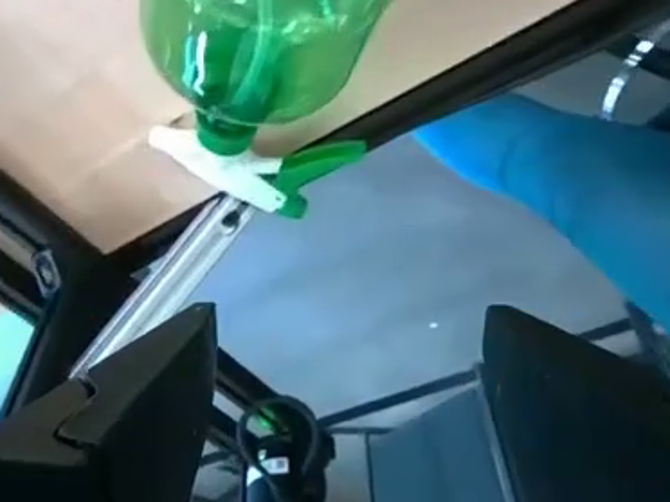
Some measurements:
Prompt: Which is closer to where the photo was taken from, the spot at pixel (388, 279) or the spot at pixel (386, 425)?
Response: That would be the spot at pixel (388, 279).

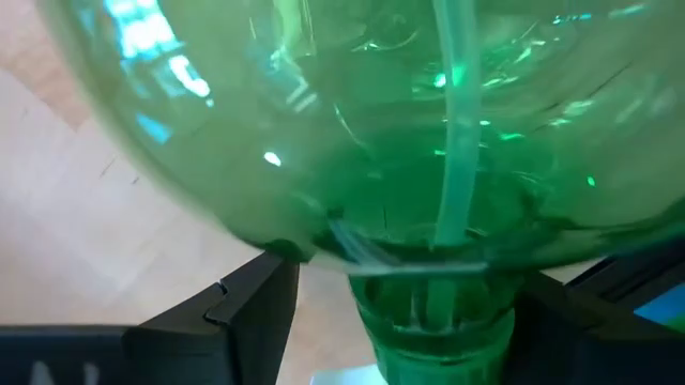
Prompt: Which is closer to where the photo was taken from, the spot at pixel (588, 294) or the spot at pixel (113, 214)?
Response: That would be the spot at pixel (588, 294).

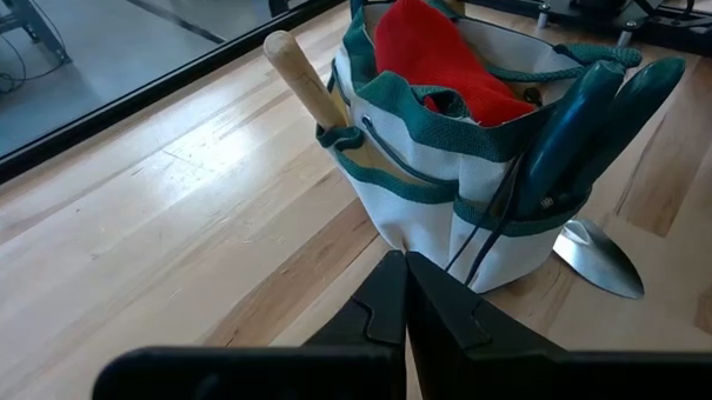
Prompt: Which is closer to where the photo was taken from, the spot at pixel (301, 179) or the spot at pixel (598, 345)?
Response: That would be the spot at pixel (598, 345).

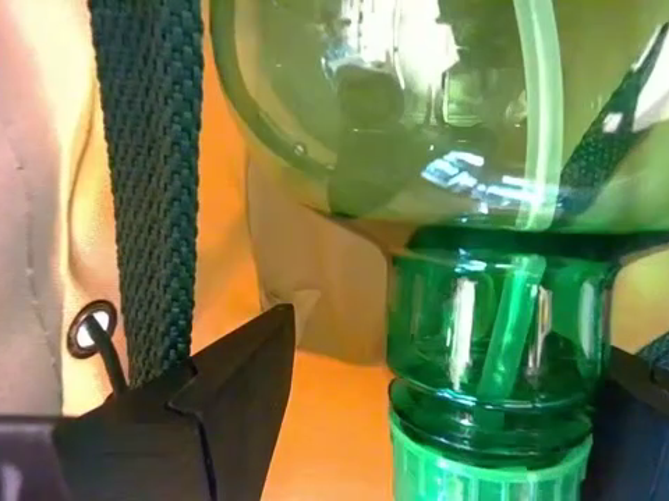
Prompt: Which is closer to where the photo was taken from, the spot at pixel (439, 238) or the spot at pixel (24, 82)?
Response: That would be the spot at pixel (439, 238).

